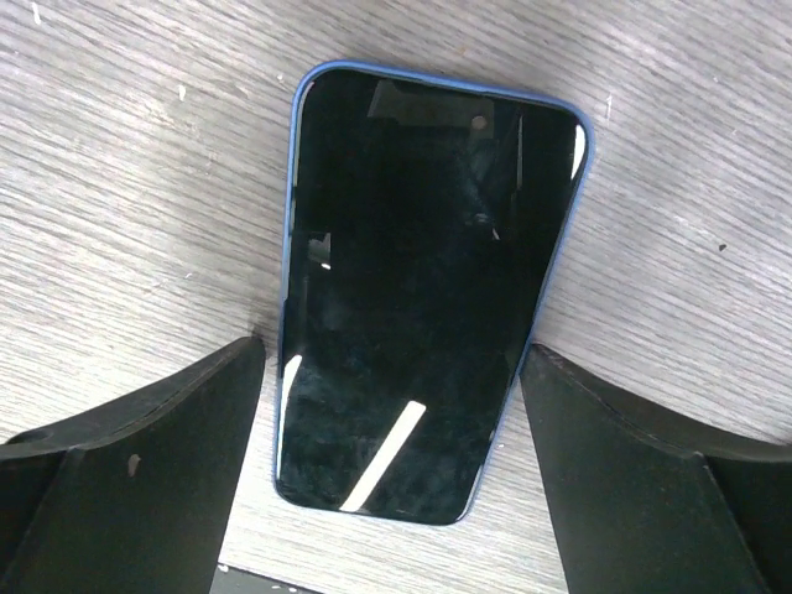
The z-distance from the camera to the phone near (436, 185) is 0.12 meters.
